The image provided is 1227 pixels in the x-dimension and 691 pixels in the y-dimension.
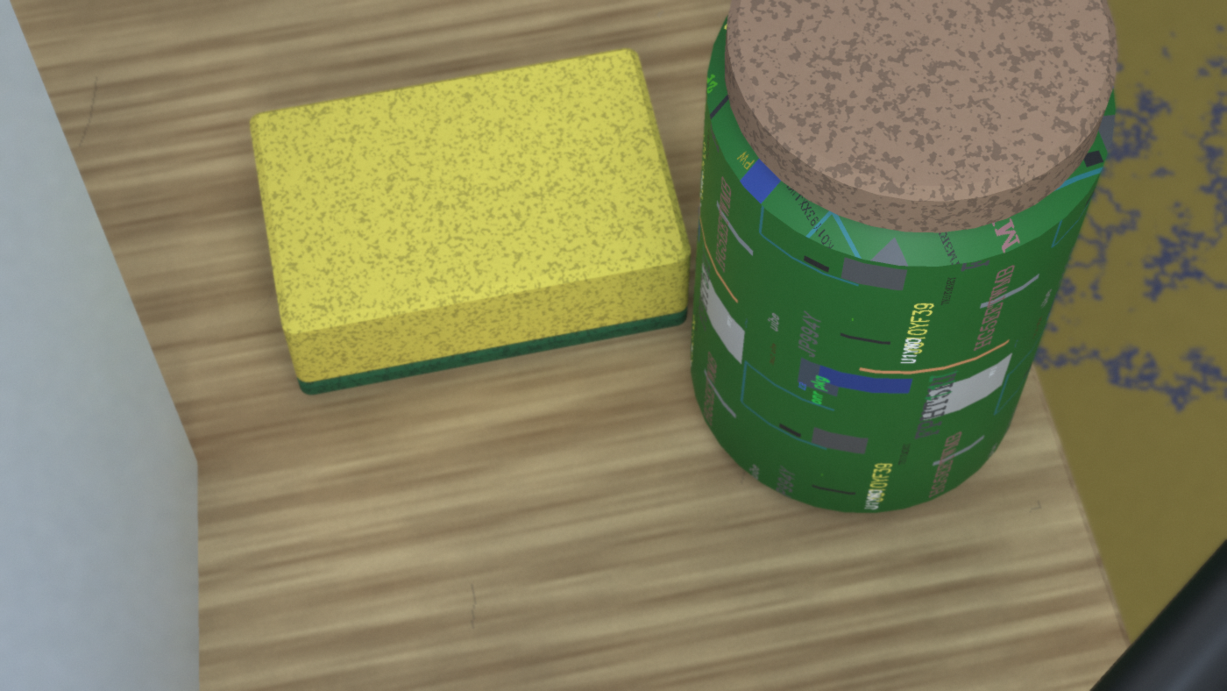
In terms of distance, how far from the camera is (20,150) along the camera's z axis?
35.8 centimetres

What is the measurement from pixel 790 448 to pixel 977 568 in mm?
58

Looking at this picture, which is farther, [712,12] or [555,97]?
[712,12]

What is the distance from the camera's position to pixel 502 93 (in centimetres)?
53.0

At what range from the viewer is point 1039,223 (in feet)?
1.338

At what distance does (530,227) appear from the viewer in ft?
1.676

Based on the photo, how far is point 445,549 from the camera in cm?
50.9

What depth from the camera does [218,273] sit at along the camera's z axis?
0.545 m

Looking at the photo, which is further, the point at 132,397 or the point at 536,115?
the point at 536,115

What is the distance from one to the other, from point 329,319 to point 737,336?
0.330 feet

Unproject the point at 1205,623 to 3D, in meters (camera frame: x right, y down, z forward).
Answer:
(0.108, 0.051, 0.388)

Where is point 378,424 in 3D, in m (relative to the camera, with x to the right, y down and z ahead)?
(-0.058, 0.020, 0.525)

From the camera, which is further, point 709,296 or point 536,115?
point 536,115

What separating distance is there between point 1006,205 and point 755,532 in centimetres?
13.9

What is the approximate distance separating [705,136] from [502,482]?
0.121 metres

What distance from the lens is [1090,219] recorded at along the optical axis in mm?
1428

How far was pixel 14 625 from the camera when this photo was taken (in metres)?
0.325
